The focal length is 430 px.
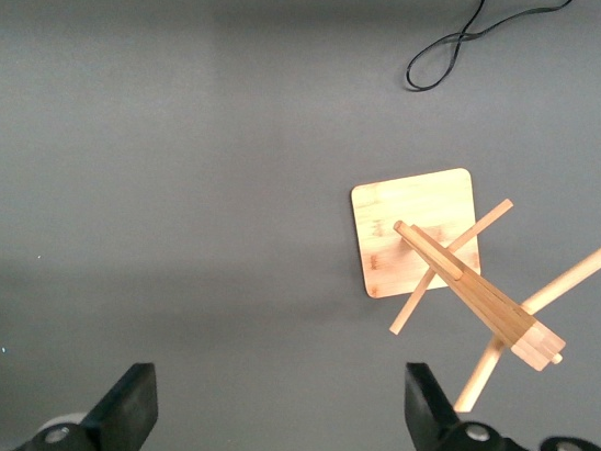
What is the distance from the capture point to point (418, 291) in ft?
1.487

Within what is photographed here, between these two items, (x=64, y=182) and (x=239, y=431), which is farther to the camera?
(x=239, y=431)

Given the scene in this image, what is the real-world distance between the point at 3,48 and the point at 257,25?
0.338 m

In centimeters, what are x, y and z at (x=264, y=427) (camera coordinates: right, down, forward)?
(-5.5, 31.1, 64.9)

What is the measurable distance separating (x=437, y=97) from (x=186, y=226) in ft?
1.254

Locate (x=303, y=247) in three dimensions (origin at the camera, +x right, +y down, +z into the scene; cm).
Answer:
(0.4, 3.1, 59.8)

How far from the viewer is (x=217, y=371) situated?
2.079 ft

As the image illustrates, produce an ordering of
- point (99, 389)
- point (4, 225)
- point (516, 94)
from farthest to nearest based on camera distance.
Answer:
1. point (99, 389)
2. point (4, 225)
3. point (516, 94)

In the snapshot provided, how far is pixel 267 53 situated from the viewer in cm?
55.4

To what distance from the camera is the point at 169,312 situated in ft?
2.029

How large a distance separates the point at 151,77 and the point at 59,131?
0.149 m

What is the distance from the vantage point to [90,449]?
0.354 ft

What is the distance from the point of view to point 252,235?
59.6cm

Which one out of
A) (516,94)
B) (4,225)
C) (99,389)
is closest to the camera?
(516,94)

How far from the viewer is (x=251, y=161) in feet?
1.898

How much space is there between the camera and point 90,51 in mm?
557

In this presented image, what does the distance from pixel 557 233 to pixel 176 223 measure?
534mm

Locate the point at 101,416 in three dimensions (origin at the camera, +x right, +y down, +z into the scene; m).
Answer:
(-0.055, 0.053, 0.117)

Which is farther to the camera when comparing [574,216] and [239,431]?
[239,431]

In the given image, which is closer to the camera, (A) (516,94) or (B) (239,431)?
(A) (516,94)

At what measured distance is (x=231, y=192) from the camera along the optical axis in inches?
23.08

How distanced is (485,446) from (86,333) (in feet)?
2.129

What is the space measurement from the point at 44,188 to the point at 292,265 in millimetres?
364
